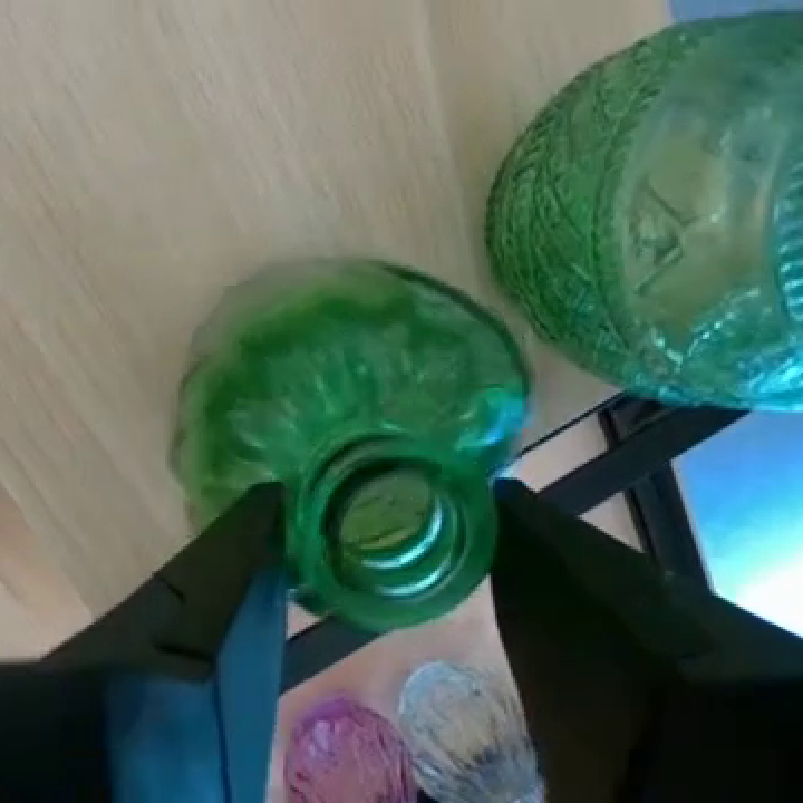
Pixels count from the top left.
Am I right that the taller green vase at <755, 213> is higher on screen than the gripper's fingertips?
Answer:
yes
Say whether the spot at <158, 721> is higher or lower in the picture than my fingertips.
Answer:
lower
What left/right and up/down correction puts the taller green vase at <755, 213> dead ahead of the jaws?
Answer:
5.6 centimetres to the right, 4.4 centimetres up
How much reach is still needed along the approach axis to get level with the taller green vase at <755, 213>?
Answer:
1.4 centimetres
